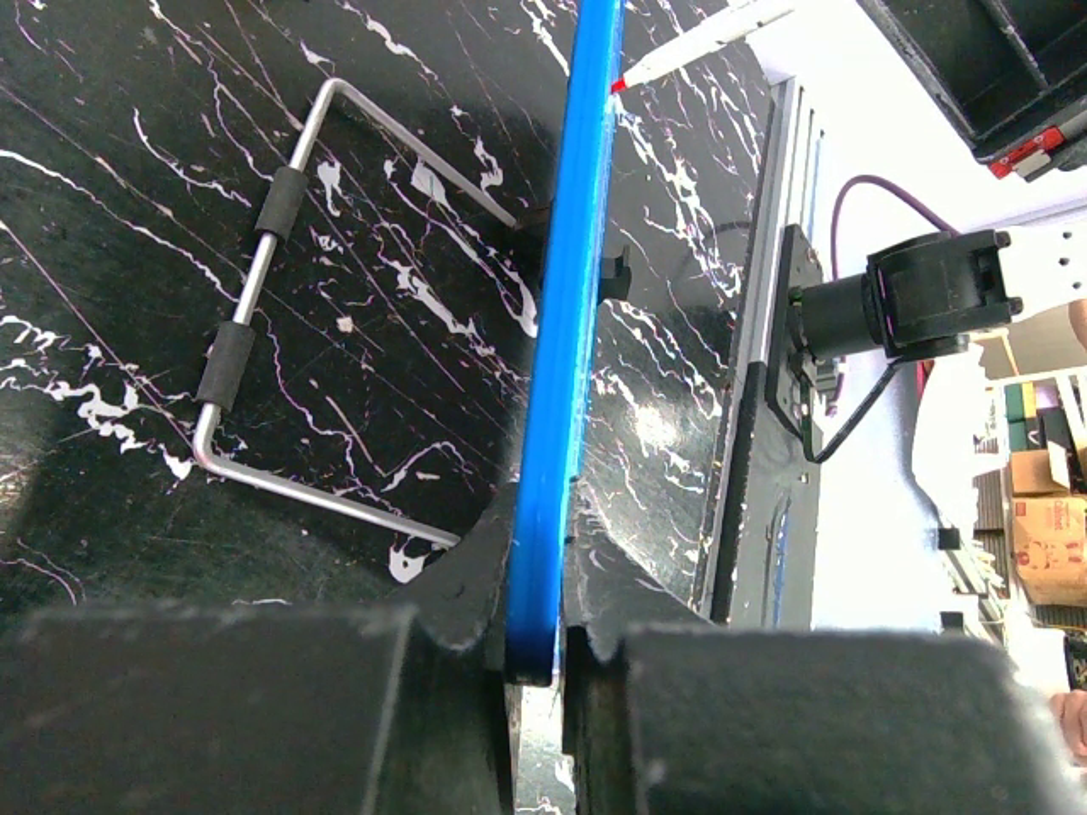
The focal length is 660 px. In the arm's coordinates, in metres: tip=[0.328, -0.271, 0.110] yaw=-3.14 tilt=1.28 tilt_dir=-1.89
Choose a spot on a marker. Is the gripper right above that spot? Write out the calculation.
Marker: at (726, 26)
Where the gripper would land: (311, 527)
Offset right in the picture ≈ 0.062 m
Offset up in the picture ≈ 0.165 m
Picture right, in the arm's axes = (cos(yaw), sin(yaw)) = (cos(-3.14), sin(-3.14)) = (-1.000, -0.002)
Picture up, in the arm's axes = (-sin(yaw), cos(yaw)) = (0.002, -1.000)
Move = offset right · picture right + offset up · picture up = 0.062 · (-1.000, -0.002) + 0.165 · (0.002, -1.000) = (-0.062, -0.165) m
Target = tip + move = (0.328, -0.271) + (-0.062, -0.165) = (0.266, -0.436) m
Distance to move = √((-0.062)² + (-0.165)²) = 0.176 m
Lined up (within 0.02 m)? 0.176 ≥ 0.02, so no
